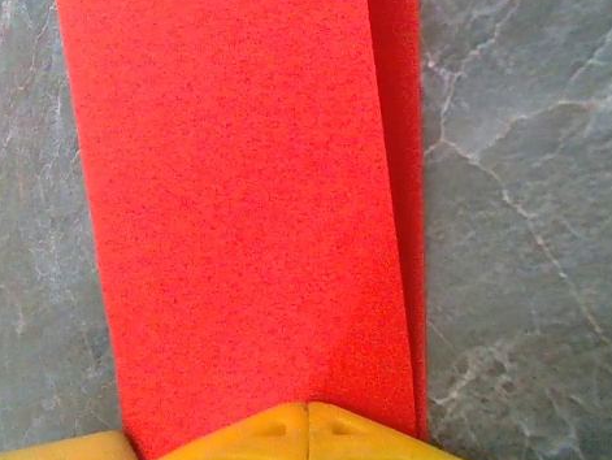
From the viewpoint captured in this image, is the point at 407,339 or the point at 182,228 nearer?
the point at 407,339

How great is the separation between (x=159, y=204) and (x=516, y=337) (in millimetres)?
77

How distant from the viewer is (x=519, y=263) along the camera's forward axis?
6.5 centimetres

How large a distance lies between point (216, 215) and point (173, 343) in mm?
34

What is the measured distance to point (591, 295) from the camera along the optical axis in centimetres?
5.9

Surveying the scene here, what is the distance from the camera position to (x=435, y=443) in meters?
0.075

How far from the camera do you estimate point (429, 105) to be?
72 mm

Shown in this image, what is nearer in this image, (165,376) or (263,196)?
(263,196)

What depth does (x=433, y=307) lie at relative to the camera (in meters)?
0.074

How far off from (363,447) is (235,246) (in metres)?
0.043

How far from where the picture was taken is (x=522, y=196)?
64mm

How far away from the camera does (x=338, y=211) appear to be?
0.267ft

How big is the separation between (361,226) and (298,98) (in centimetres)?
2.4

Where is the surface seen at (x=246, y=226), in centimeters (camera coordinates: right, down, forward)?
(-1.1, -0.1, 9.5)

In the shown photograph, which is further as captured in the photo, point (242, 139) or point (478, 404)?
point (242, 139)

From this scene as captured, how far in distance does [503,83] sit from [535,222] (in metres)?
0.018

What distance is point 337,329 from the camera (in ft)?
0.275

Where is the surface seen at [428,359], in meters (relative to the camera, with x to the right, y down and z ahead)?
(0.018, 0.019, 0.075)

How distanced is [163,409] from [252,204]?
6.0cm

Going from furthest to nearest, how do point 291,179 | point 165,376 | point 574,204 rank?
1. point 165,376
2. point 291,179
3. point 574,204

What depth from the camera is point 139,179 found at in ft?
0.372

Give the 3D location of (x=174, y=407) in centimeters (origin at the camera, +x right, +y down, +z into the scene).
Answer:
(-3.0, 4.1, 11.7)

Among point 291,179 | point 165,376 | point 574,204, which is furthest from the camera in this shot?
point 165,376
